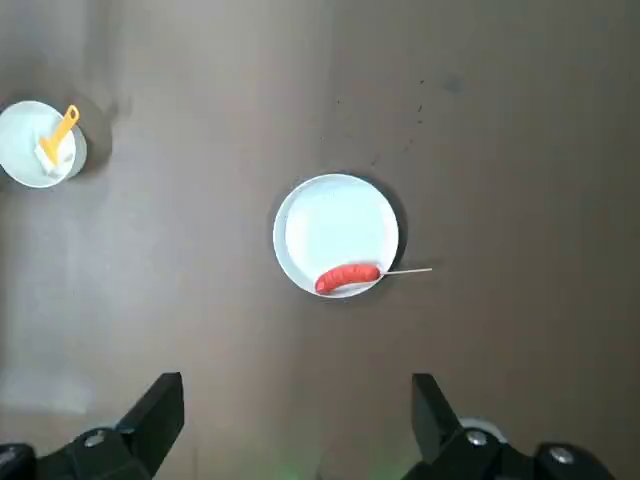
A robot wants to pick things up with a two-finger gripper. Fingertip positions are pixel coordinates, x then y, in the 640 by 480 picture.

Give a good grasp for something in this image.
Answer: [[334, 255], [335, 304]]

